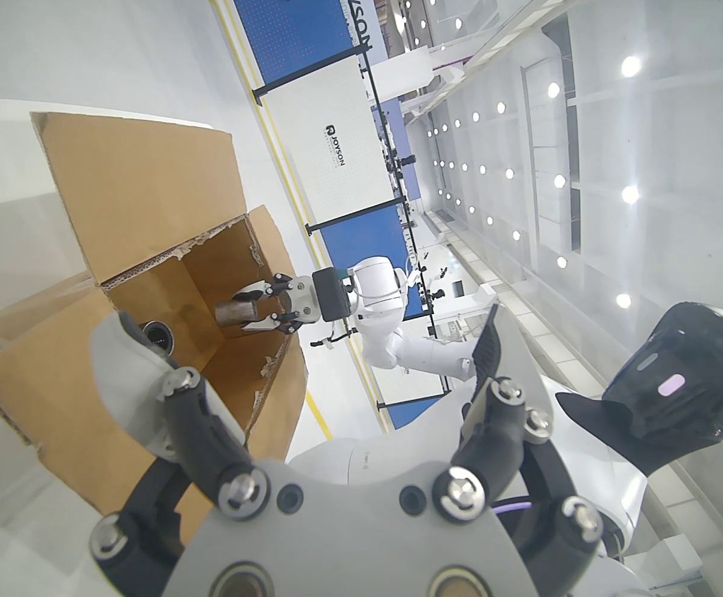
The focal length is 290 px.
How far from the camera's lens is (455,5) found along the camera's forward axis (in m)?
5.370

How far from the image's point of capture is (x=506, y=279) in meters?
7.208

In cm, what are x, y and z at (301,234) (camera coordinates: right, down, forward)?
(-66.1, -70.3, 311.2)

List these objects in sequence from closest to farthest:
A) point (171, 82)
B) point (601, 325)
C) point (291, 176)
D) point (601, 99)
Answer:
point (171, 82), point (291, 176), point (601, 99), point (601, 325)

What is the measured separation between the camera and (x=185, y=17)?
1744mm

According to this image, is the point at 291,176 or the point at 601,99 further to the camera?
the point at 601,99

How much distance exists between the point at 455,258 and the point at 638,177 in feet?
13.475

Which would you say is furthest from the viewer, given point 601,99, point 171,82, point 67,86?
point 601,99

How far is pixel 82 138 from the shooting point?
7.05 inches

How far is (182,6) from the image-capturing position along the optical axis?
1725 millimetres

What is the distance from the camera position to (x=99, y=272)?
0.200 meters

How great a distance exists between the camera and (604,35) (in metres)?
3.609

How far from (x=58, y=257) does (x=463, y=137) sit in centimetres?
872.8

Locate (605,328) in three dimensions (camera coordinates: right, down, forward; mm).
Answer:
(4344, 527, 5037)

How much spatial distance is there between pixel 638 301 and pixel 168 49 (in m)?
6.291

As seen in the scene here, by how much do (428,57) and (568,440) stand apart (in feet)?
22.729

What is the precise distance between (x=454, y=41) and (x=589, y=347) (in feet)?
20.960

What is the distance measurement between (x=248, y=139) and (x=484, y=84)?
6353 millimetres

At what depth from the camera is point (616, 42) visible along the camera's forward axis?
11.511 feet

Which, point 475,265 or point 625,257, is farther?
point 475,265

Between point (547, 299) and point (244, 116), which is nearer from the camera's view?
point (244, 116)

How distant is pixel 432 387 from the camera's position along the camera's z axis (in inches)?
157.62

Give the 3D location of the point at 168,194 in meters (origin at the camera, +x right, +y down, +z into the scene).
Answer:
(-0.192, -0.103, 0.273)
